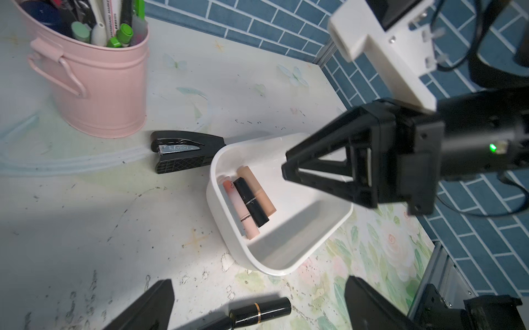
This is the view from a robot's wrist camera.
### my fingertips and the glossy black cylindrical lipstick at column 258, row 310: how far apart?
6 in

